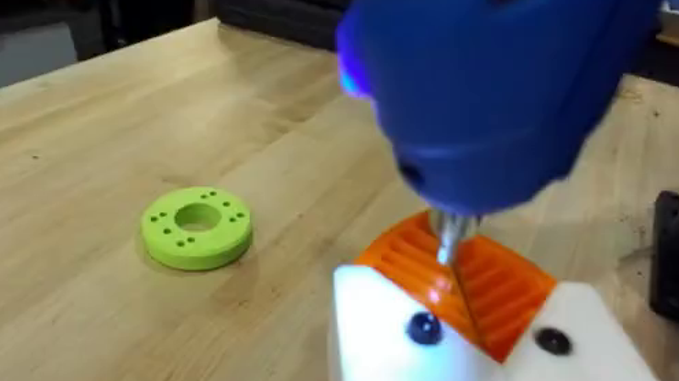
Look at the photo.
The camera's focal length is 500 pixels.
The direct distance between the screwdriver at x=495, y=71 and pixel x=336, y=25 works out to 28.8 in.
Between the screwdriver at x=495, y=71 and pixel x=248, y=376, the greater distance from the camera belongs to pixel x=248, y=376.
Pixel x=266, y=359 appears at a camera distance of 12.8 in.
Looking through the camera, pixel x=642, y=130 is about 27.4 in away.
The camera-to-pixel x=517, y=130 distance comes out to 3.3 in.
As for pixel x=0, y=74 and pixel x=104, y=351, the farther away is pixel x=0, y=74.
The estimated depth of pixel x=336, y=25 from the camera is 30.3 in.
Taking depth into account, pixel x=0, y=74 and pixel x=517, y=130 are 65.7 in apart.
